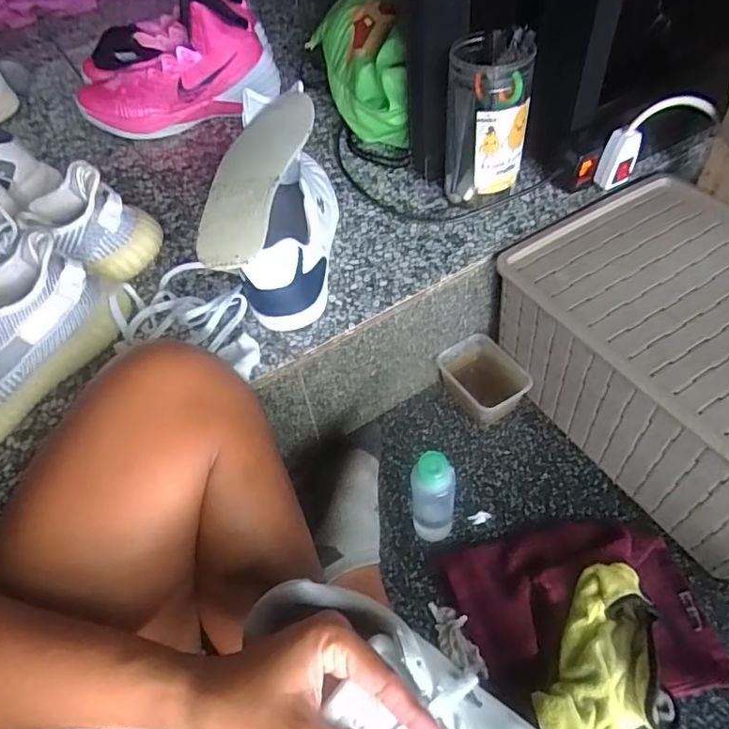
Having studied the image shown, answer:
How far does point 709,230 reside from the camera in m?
0.63

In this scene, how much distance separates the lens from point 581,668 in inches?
18.61

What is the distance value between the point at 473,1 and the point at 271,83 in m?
0.40

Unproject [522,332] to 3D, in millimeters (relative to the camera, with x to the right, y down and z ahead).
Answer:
(185, -38, 643)

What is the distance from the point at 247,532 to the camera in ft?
1.41

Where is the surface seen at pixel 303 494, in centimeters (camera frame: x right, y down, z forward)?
(-7.0, 15.0, 63.6)

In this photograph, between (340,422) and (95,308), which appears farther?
(340,422)

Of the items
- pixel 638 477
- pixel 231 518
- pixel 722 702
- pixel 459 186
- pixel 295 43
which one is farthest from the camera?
pixel 295 43

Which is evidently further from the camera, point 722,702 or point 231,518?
point 722,702

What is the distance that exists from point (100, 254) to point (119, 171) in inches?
10.60

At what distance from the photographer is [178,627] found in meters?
0.41

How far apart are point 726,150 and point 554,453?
39.2 cm

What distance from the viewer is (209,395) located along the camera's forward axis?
0.44 metres

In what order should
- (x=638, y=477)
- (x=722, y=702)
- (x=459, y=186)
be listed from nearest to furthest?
(x=722, y=702) → (x=638, y=477) → (x=459, y=186)

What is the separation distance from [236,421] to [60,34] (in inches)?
44.89

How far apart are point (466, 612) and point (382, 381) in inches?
10.71

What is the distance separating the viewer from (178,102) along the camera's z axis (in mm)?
836

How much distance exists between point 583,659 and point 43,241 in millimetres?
615

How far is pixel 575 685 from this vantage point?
0.47m

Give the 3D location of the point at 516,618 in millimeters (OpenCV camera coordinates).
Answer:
(147, 247, 529)

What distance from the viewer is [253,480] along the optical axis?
44.3 cm

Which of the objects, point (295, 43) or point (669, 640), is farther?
point (295, 43)

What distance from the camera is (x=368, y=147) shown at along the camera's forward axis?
2.587 ft
